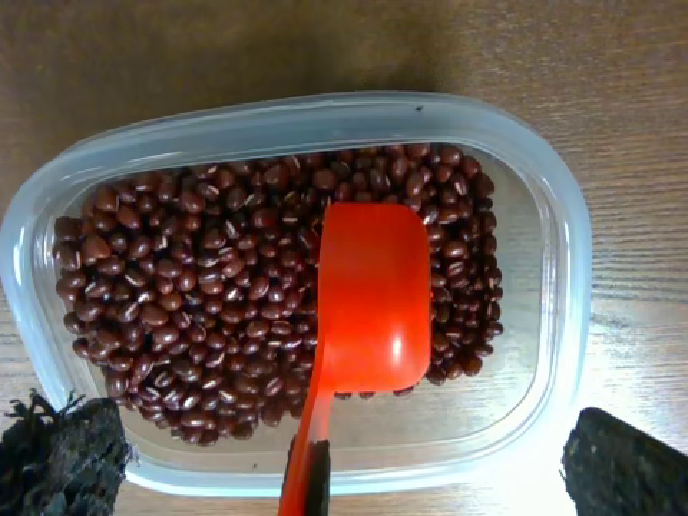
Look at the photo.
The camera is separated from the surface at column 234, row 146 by 12 cm.
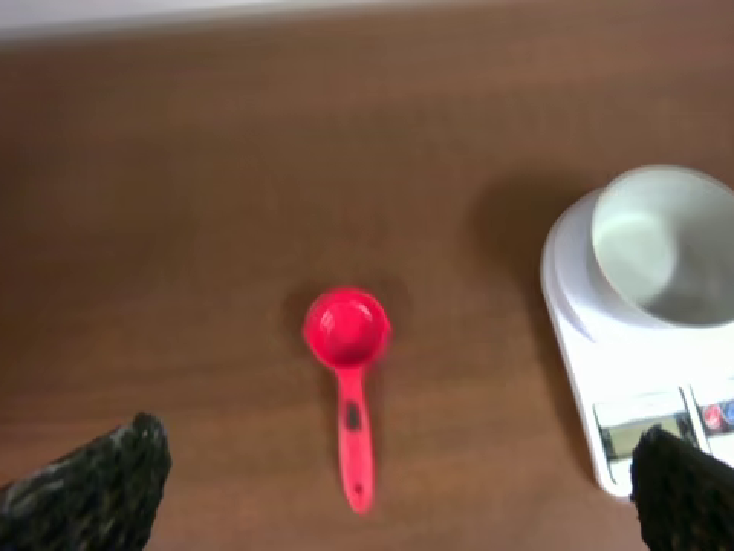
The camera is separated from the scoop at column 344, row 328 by 39 cm.
